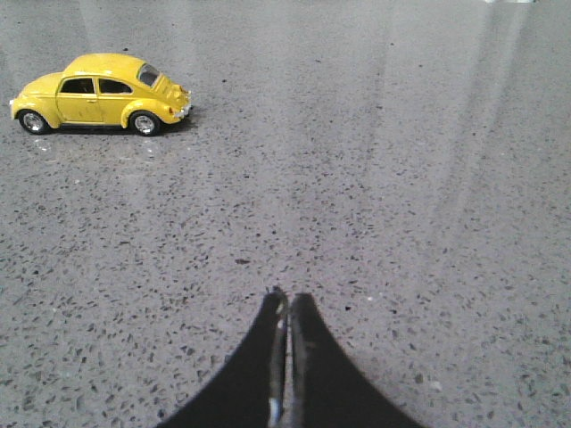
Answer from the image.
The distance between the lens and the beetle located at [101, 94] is 27.0 cm.
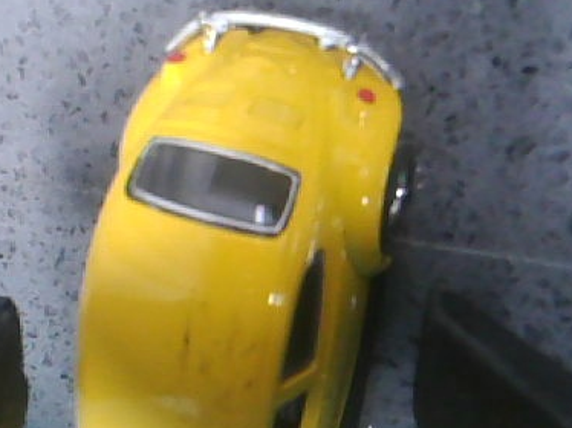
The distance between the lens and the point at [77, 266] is 16.3 cm.
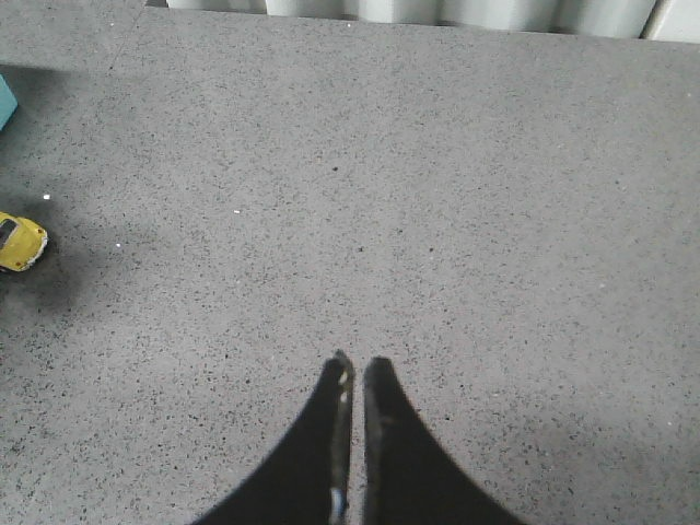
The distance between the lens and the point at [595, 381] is 39.2 cm.
